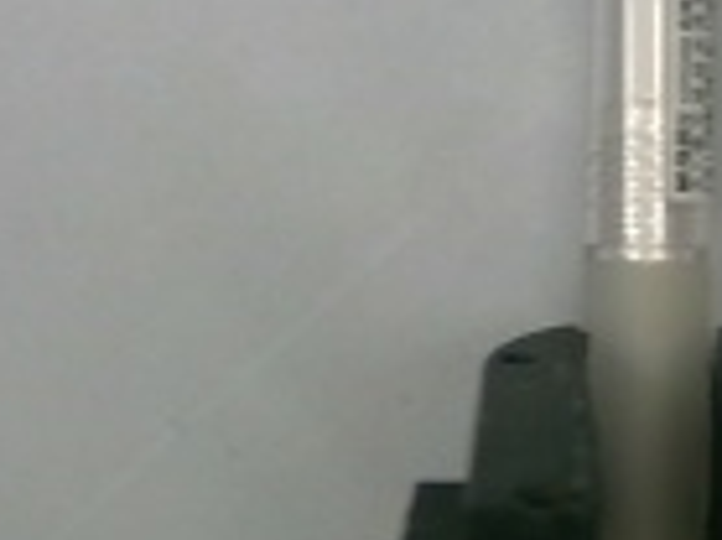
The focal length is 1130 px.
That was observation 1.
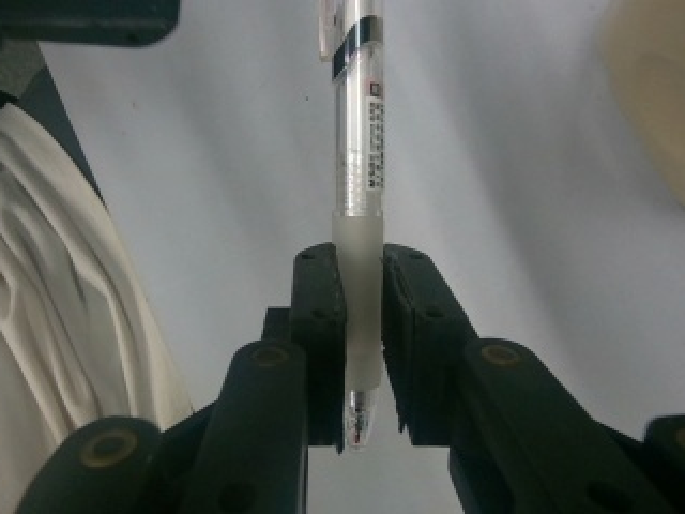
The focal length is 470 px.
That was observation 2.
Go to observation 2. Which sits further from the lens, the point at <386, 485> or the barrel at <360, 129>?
Seen from the camera, of the barrel at <360, 129> and the point at <386, 485> the further one is the point at <386, 485>.
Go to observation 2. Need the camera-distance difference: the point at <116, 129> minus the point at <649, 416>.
The additional distance from the camera to the point at <116, 129>, beyond the point at <649, 416>, is 5.3 cm.
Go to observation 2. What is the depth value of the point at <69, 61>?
As far as I can tell, the point at <69, 61> is 22.7 cm from the camera.
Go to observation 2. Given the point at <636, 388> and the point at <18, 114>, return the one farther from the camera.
Of the point at <636, 388> and the point at <18, 114>, the one sitting further away is the point at <18, 114>.
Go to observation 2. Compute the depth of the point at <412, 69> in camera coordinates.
The z-distance from the camera to the point at <412, 69> is 18.3 cm.
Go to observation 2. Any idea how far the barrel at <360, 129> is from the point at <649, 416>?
Straight-line distance, the barrel at <360, 129> to the point at <649, 416>: 15.4 cm.
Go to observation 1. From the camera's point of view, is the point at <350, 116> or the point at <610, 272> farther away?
Of the pair the point at <610, 272> and the point at <350, 116>, the one farther out is the point at <350, 116>.
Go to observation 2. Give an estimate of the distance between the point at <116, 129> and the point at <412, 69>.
The distance separating the point at <116, 129> and the point at <412, 69> is roughly 14.4 cm.
